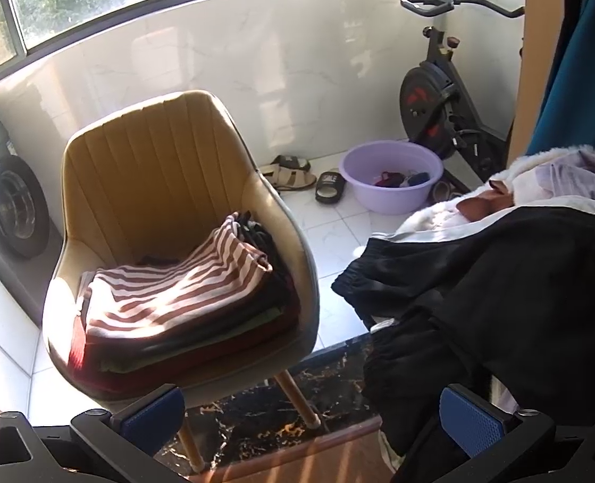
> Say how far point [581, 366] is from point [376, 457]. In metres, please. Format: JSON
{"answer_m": 0.74}
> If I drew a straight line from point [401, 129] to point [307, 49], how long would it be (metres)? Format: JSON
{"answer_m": 0.73}
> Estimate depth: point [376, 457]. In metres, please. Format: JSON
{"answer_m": 0.93}
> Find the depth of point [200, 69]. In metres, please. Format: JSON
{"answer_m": 1.71}
